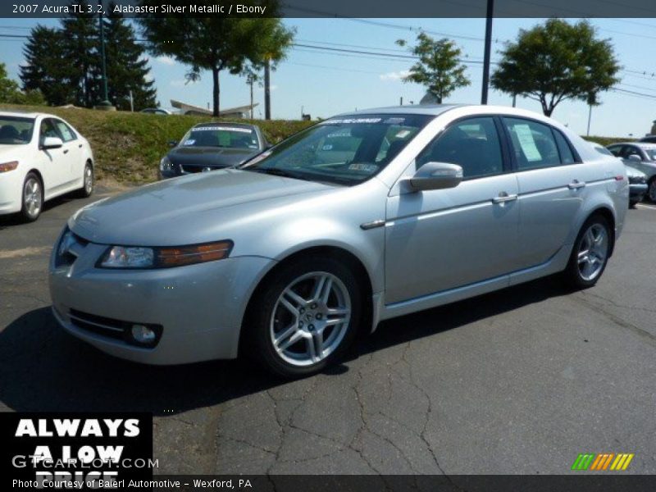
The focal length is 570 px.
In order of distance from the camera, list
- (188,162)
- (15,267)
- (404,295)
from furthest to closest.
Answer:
(188,162), (15,267), (404,295)

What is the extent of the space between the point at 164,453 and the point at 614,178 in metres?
4.45

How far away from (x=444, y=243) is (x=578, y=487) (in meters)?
1.69

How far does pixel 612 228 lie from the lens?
17.0 feet

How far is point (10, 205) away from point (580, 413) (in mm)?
7049

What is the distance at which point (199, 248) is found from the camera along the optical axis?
9.36 ft

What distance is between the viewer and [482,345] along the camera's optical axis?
3.85m

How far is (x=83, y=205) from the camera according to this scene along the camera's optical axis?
31.0 ft

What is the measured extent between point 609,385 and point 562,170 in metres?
1.93

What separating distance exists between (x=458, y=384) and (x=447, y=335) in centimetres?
74

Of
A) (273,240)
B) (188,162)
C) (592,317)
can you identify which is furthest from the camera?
(188,162)

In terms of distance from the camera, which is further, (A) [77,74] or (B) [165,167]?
(A) [77,74]

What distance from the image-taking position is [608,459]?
103 inches

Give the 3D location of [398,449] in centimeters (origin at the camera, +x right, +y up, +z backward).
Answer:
(33, -95, -263)

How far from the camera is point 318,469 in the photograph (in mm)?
2473

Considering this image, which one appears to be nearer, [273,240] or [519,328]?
[273,240]

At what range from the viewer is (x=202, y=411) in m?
2.93

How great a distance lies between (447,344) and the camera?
3848mm

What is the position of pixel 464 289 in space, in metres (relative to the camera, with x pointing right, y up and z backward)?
(0.95, -0.30, -3.96)

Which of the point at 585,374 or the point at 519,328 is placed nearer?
the point at 585,374

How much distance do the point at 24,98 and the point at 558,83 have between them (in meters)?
49.5

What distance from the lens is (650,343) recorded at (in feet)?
13.2

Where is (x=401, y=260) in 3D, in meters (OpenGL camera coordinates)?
(0.46, -0.09, -3.53)
